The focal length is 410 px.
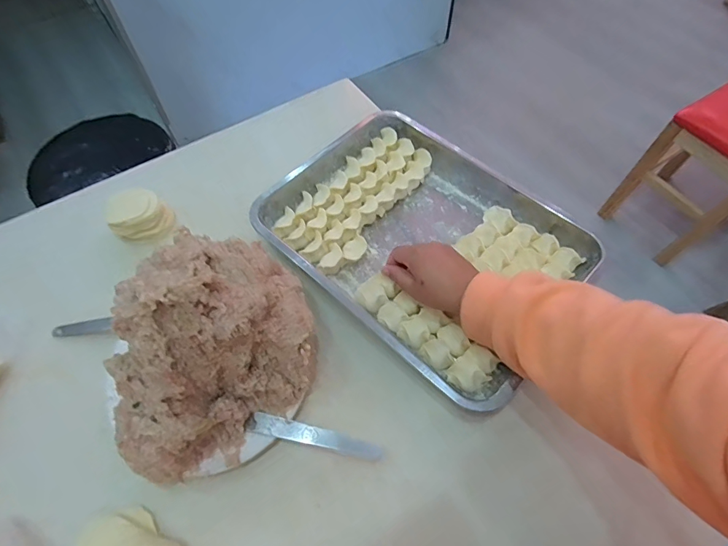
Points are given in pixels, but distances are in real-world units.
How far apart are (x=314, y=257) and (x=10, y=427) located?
38.9 centimetres

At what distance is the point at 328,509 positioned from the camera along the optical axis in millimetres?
416

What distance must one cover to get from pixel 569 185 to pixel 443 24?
1.02 m

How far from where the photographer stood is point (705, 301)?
136.3 centimetres

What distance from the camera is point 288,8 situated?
5.420ft

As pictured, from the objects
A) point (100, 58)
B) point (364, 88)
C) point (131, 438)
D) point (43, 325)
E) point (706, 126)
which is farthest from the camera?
point (100, 58)

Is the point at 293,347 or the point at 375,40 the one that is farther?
the point at 375,40

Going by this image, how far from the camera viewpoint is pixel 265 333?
1.385 feet

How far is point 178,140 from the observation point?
1677 mm

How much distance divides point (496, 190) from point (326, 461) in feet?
1.37

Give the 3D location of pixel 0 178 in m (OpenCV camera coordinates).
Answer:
(-1.527, -0.398, 1.728)

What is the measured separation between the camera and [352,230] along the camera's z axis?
0.56m

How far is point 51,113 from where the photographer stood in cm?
194.7

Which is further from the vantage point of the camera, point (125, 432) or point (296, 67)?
point (296, 67)

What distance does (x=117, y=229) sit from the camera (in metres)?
0.56

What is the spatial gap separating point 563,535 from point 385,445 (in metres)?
0.19

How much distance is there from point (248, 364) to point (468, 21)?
7.236ft

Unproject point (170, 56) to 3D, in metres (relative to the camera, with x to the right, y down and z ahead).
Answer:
(-0.698, -0.782, 1.488)

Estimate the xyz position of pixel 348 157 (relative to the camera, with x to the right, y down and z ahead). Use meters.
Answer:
(-0.023, -0.173, 0.619)

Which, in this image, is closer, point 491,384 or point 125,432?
point 125,432

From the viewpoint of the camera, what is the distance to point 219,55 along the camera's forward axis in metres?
1.61

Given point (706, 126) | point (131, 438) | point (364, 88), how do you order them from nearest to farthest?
point (131, 438) < point (706, 126) < point (364, 88)

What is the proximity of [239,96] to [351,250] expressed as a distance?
148.0 cm
